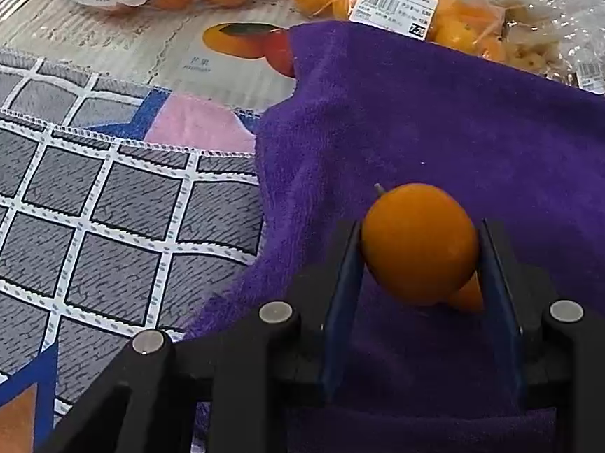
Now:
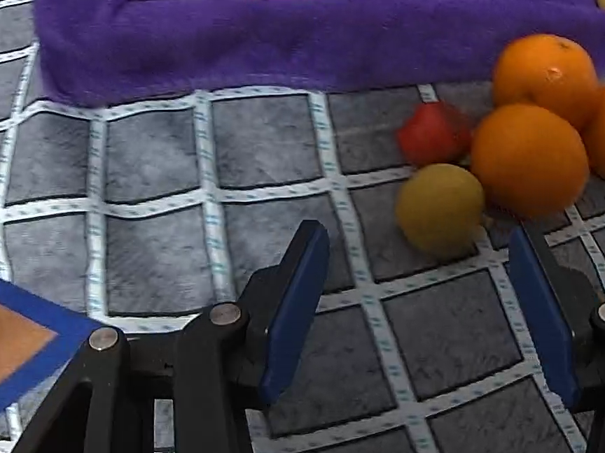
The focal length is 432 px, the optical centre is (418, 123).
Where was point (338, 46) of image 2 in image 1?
[509, 446]
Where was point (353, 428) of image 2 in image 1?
out of view
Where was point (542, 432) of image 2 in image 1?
out of view
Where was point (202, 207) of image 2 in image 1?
out of view
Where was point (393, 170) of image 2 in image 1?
out of view
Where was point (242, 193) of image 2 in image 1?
out of view
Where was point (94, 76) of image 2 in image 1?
hidden
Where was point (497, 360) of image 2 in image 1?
out of view
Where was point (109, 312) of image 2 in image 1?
out of view
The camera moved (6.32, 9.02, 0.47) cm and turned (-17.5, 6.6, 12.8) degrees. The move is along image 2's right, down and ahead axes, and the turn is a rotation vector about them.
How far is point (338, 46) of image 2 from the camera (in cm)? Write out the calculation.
Match in image 1: (509, 446)
Lens distortion: too large to triangulate
Depth: about 14.3 cm
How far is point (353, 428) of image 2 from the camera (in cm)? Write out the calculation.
Match in image 1: out of view, so can't triangulate
Depth: about 9.4 cm
